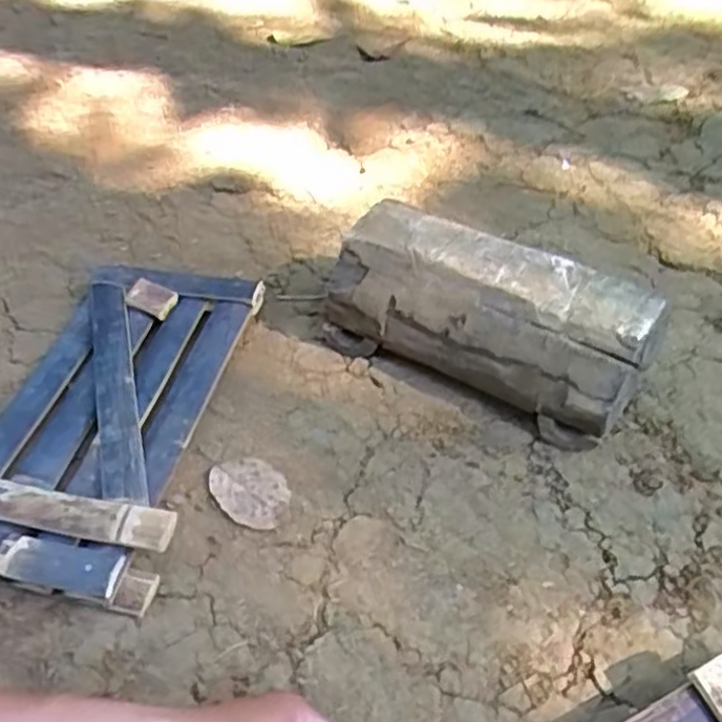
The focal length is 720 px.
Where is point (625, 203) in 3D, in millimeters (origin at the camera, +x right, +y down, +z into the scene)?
(334, -199, 913)

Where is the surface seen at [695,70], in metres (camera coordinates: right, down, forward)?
(0.534, -0.464, 1.158)

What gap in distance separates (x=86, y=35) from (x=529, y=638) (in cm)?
130.2

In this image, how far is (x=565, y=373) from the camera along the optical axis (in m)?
0.604

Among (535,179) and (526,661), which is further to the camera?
(535,179)

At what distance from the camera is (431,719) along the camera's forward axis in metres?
0.496

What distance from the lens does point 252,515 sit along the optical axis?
1.980 ft

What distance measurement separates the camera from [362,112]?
1.062 m

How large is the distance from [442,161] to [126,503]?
62.0 cm

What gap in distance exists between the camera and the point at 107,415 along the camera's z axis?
644 millimetres

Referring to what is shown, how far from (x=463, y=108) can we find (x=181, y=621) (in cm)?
82.6

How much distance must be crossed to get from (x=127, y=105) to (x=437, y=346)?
0.720m

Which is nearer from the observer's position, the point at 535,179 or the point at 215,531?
the point at 215,531

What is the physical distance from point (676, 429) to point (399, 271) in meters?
0.294

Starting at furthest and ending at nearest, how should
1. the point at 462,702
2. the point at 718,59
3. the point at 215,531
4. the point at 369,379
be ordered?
the point at 718,59 → the point at 369,379 → the point at 215,531 → the point at 462,702

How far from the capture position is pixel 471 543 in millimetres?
584

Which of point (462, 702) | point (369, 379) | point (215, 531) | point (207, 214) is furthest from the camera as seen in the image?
point (207, 214)

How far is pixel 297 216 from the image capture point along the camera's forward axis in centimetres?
90.4

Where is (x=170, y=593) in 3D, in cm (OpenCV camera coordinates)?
(-14.6, 17.8, 55.5)

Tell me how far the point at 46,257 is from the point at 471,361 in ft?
1.766

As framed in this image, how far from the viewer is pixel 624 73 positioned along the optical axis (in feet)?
3.775

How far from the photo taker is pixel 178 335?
721mm

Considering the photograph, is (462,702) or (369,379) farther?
(369,379)
